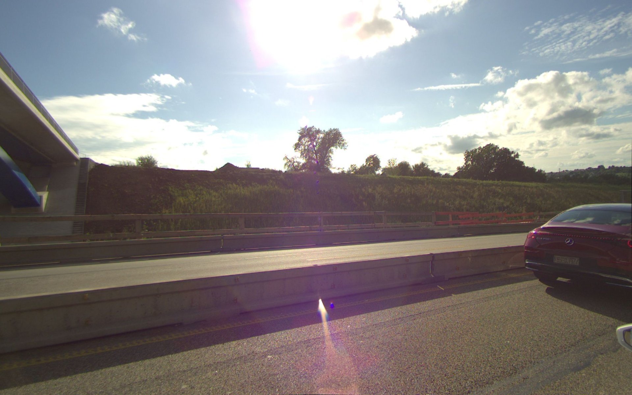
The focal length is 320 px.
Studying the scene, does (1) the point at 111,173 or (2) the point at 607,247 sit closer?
(2) the point at 607,247

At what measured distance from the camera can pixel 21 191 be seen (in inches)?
1181

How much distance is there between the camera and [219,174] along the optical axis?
49.4m

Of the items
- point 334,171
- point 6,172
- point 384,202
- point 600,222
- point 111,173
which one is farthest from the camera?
point 334,171

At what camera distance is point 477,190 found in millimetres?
74557

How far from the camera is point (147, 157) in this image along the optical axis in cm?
7014

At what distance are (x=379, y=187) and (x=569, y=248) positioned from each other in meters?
55.5

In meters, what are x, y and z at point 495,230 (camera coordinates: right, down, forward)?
(9.98, 1.66, 18.30)

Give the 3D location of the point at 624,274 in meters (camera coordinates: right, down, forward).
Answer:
(4.07, 0.95, 4.31)

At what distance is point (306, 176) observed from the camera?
56.5 meters

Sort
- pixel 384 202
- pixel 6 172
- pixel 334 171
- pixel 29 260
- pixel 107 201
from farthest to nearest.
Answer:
pixel 334 171
pixel 384 202
pixel 107 201
pixel 6 172
pixel 29 260

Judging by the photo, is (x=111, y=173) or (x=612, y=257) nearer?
(x=612, y=257)

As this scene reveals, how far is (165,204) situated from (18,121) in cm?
1706

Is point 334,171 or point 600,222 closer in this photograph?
point 600,222

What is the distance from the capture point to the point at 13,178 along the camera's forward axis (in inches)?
1075

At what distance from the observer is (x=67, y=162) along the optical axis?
1599 inches

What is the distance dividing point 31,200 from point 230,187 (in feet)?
69.1

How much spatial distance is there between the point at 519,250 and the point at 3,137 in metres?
35.6

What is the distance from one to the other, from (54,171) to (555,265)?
161 ft

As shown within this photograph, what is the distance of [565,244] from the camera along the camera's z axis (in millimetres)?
4704

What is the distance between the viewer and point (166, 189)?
4212 centimetres

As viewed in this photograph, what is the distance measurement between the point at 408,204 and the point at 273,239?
49.7m

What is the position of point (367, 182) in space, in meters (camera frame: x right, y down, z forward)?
(9.19, -3.08, 61.21)
